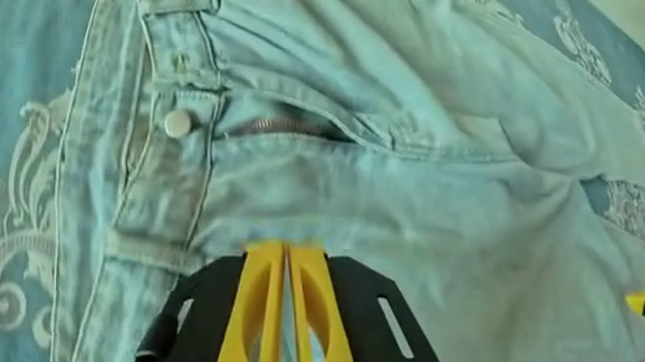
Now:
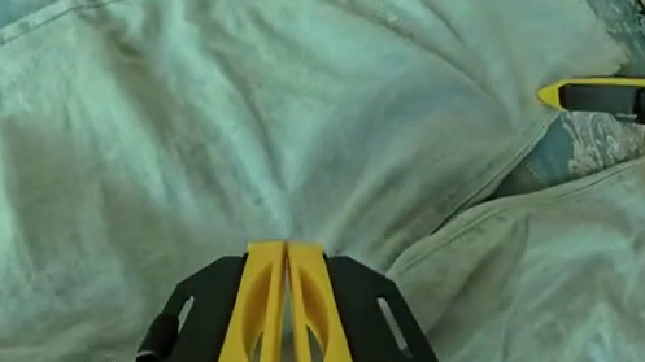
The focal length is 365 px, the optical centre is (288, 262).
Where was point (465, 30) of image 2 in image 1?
[570, 109]
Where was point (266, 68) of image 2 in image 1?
[482, 69]
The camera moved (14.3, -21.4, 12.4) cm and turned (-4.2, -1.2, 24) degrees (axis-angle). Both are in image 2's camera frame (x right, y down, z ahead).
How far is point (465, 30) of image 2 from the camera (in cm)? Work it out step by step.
In image 1: (570, 109)
Lens distortion: too large to triangulate
Depth by eye ≈ 29.8 cm
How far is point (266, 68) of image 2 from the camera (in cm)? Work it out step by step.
In image 1: (482, 69)
Lens distortion: too large to triangulate
Depth by eye ≈ 23.8 cm
